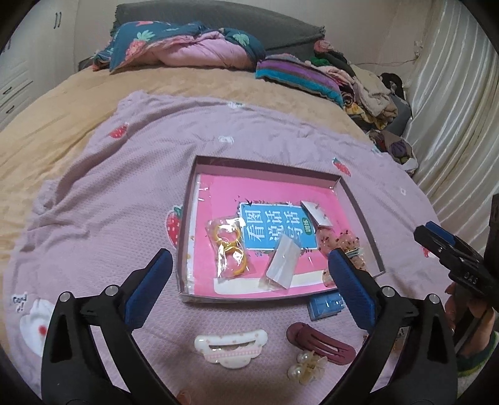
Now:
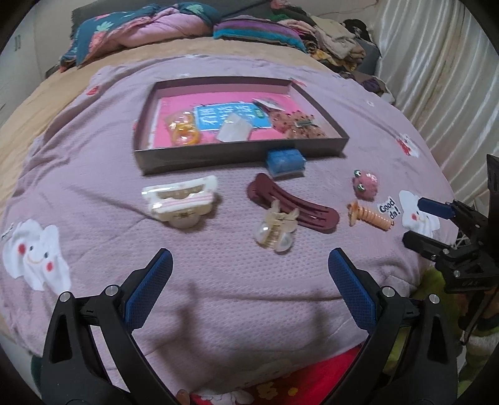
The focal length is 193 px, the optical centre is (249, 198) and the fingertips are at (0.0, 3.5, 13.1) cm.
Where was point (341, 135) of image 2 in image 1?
[380, 269]
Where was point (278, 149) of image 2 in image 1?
[323, 294]
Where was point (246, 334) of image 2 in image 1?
out of view
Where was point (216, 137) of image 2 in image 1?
[266, 272]
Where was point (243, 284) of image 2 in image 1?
out of view
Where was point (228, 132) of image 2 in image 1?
[277, 267]
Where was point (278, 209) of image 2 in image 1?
[312, 355]
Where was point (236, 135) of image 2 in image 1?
[285, 271]
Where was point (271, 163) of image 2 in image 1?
[314, 308]
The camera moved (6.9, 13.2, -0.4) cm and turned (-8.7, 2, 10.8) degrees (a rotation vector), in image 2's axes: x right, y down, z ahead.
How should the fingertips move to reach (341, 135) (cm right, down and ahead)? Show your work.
In image 1: (380, 269)
Lens distortion: too large to triangulate
Depth by eye ≈ 27.5 cm
Right of the camera ≈ 15.0 cm
Down from the camera ≈ -10.3 cm
Offset = (right, down, depth) - fingertips = (15.0, -10.3, 27.5) - (0.0, 3.5, 13.1) = (15.0, -13.8, 14.4) cm
Would the fingertips close on that exact spot? no
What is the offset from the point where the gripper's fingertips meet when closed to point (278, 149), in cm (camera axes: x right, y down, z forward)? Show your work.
In image 1: (323, 294)
Lens distortion: too large to triangulate
Depth by eye ≈ 23.5 cm
Right of the camera ≈ 3.7 cm
Down from the camera ≈ -6.3 cm
Offset = (right, down, depth) - fingertips = (3.7, -6.3, 23.5) - (0.0, 3.5, 13.1) = (3.7, -9.8, 10.4) cm
Would the fingertips close on that exact spot? no
